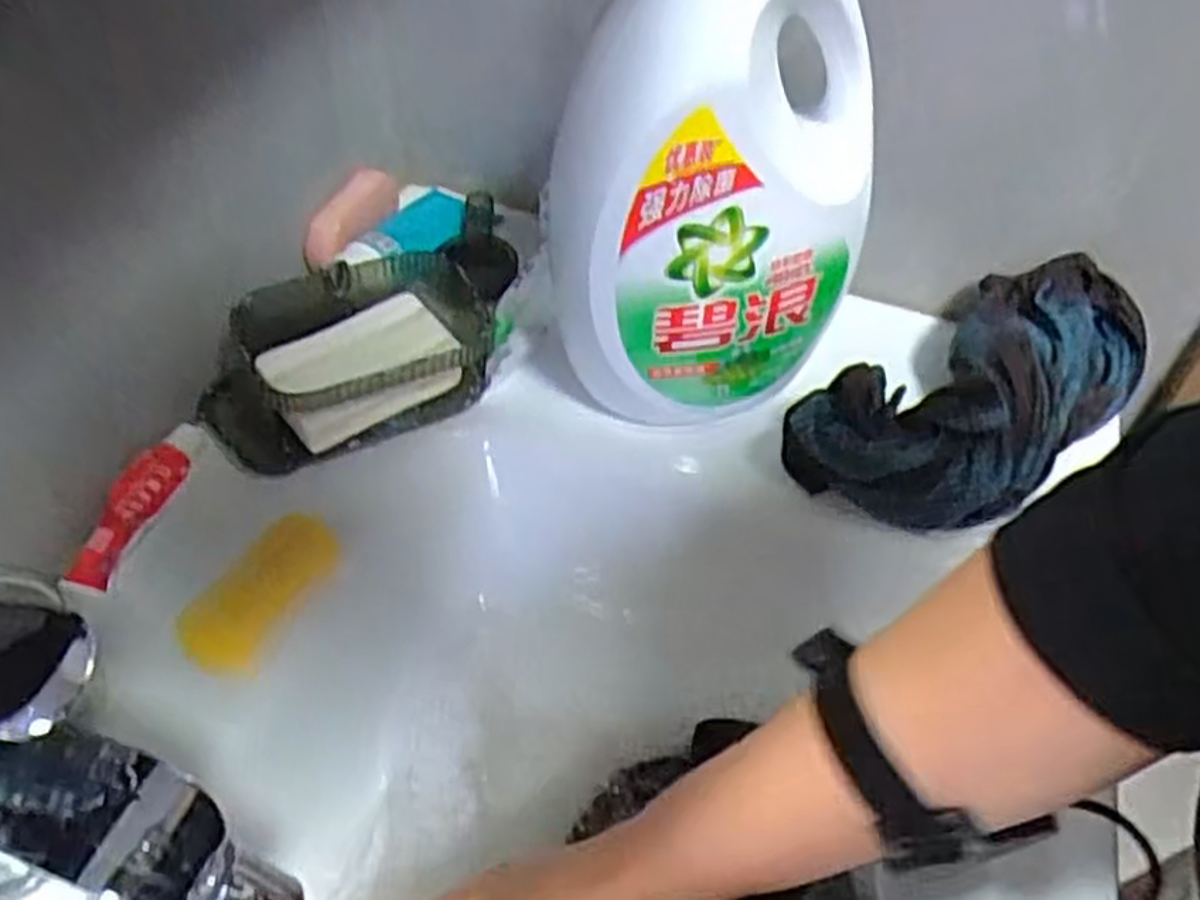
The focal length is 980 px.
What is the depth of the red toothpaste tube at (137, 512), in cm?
51.2
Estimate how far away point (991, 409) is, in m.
0.522
